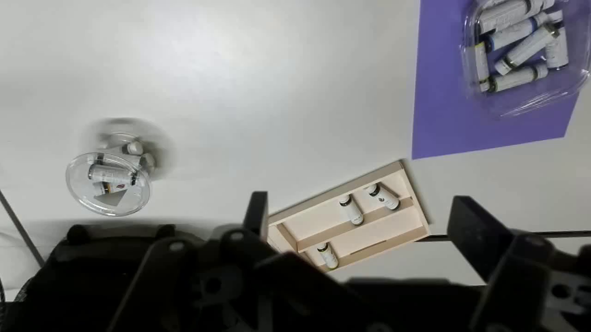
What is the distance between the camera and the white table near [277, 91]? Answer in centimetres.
51.0

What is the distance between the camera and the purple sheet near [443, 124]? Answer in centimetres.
55.6

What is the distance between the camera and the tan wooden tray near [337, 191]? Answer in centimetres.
61.2

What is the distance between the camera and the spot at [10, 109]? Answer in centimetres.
50.2

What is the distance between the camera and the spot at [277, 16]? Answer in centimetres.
45.2

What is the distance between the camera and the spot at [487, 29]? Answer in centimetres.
45.6

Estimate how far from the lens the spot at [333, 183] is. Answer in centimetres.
61.2

